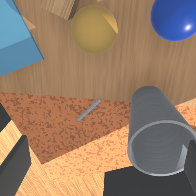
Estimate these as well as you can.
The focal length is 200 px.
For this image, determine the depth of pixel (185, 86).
278 mm
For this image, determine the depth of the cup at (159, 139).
253 mm
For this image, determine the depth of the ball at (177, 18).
189 mm
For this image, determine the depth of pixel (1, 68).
284 mm
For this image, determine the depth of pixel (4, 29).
259 mm
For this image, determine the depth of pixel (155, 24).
208 mm
